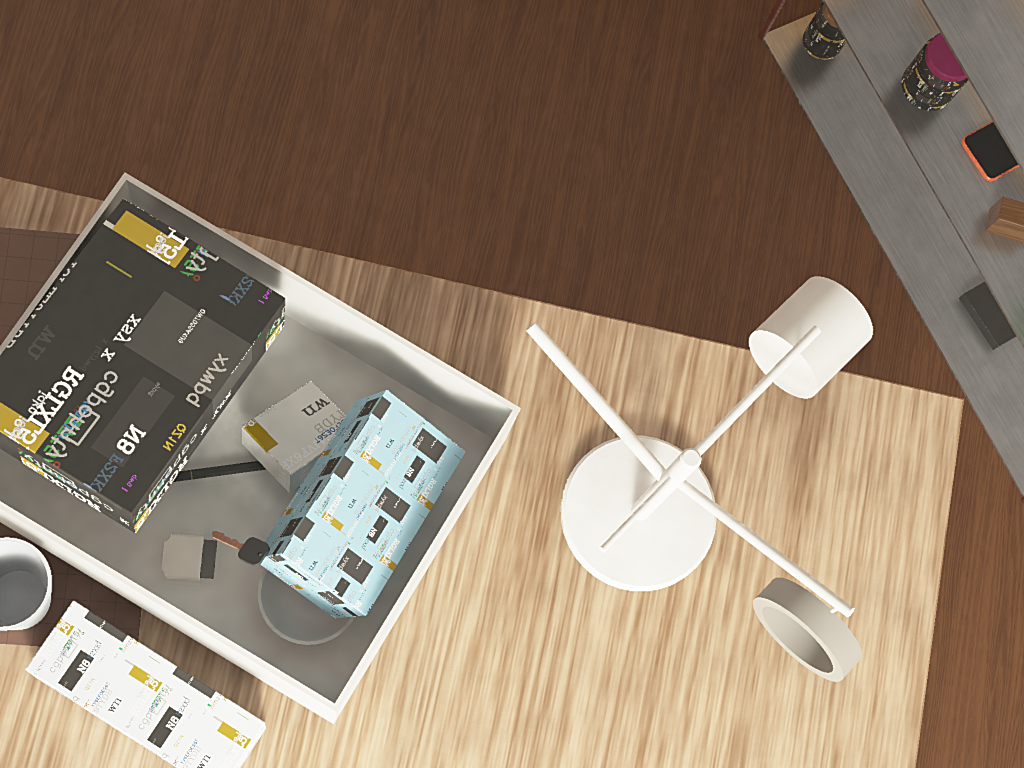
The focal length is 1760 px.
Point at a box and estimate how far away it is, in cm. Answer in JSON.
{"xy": [361, 505], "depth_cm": 148.6}
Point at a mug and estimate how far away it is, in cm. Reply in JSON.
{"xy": [825, 349], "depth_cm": 152.2}
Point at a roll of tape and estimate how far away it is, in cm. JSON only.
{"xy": [813, 620], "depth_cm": 141.6}
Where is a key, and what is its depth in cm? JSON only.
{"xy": [247, 549], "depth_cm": 147.9}
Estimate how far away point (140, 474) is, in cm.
142.5
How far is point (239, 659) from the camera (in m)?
1.484
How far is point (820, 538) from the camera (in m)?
1.644
